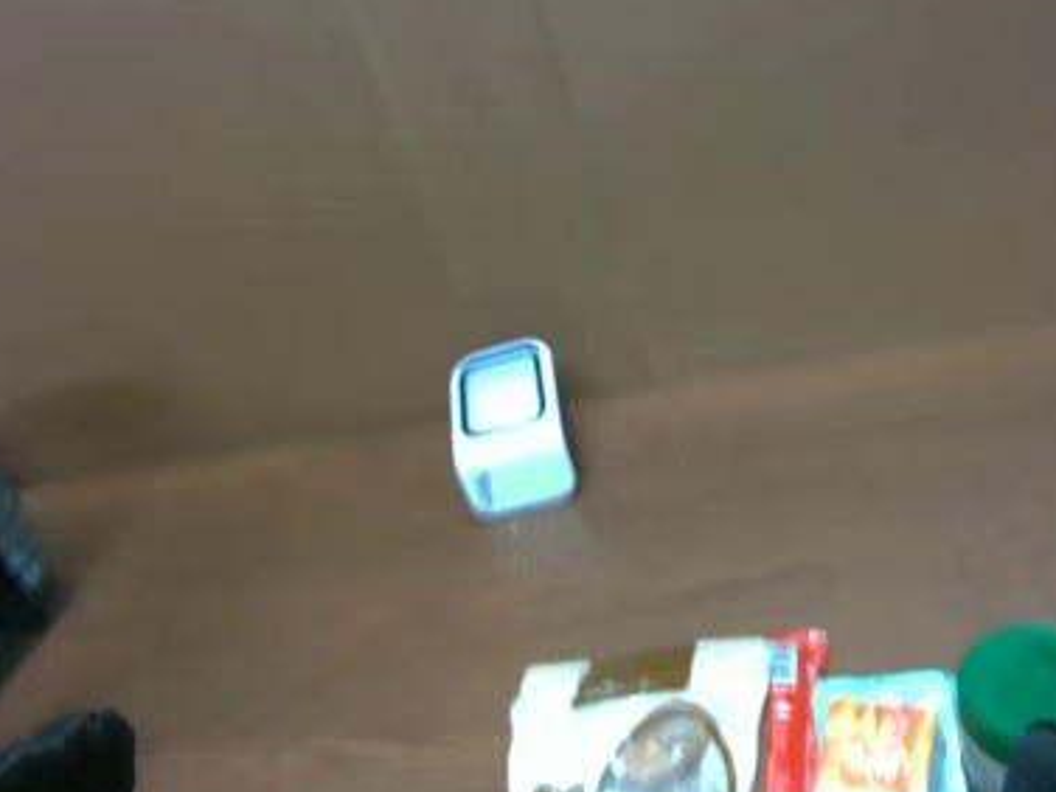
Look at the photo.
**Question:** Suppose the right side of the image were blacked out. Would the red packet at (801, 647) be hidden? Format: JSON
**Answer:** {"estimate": "yes"}

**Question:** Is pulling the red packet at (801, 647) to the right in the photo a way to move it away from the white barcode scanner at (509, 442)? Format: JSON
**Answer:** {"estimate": "yes"}

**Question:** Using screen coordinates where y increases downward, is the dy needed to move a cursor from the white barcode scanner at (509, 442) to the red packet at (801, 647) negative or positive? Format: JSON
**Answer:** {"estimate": "positive"}

